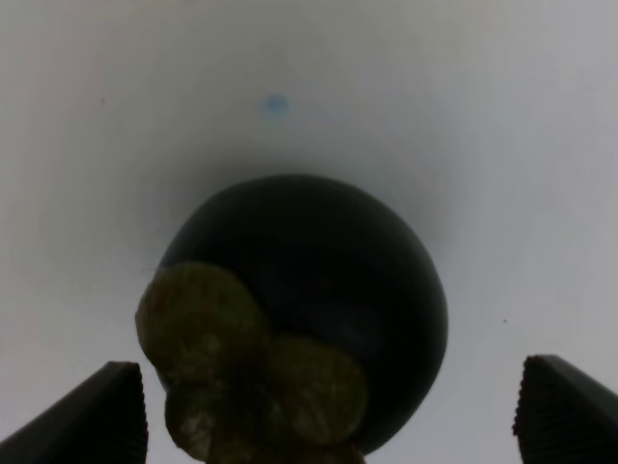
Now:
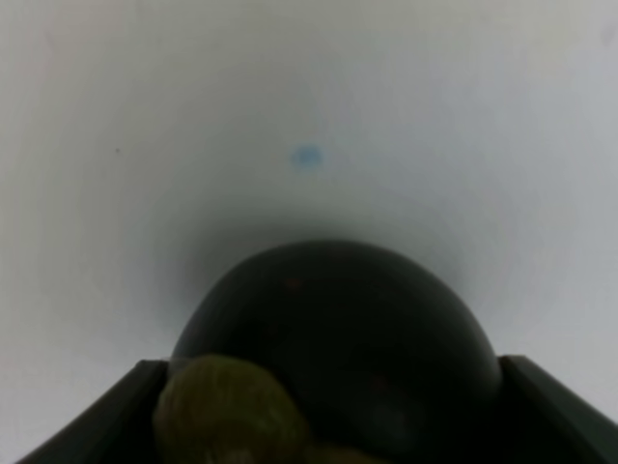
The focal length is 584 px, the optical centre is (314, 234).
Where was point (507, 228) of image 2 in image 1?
[469, 179]
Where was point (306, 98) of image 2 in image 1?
[286, 60]
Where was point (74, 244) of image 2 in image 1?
[78, 197]
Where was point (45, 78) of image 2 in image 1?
[50, 44]
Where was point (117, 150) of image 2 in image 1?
[115, 109]
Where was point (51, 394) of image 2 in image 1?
[59, 337]
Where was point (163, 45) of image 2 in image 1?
[156, 13]
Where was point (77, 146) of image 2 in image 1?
[79, 106]
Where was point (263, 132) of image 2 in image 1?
[247, 92]
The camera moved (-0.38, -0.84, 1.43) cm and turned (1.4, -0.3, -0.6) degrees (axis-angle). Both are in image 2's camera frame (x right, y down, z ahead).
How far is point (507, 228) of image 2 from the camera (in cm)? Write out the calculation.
Match in image 1: (469, 179)
Lens distortion: small
Without the rotation = (469, 179) rotated by (-1.4, 0.3, 0.6) degrees = (472, 195)
Parallax in x = 472 − 507 = -35 px
Pixels from centre = 472 − 314 = 158 px
Depth = (focal length × move right − pixels from centre × move ahead) / parallax = (584 × (-0.38) − 158 × 1.43) / (-35) = (-221.92 − 225.94) / (-35) = -447.86 / (-35) = 12.8 cm
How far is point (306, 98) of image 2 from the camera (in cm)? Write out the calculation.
Match in image 1: (286, 60)
Lens distortion: small
Without the rotation = (286, 60) rotated by (-1.4, 0.3, 0.6) degrees = (291, 75)
Parallax in y = 75 − 98 = -23 px
Pixels from centre = 75 − 234 = -159 px
Depth = (focal length × move down − pixels from centre × move ahead) / parallax = (584 × (-0.84) − (-159) × 1.43) / (-23) = (-490.56 − (-227.37)) / (-23) = -263.19 / (-23) = 11.4 cm
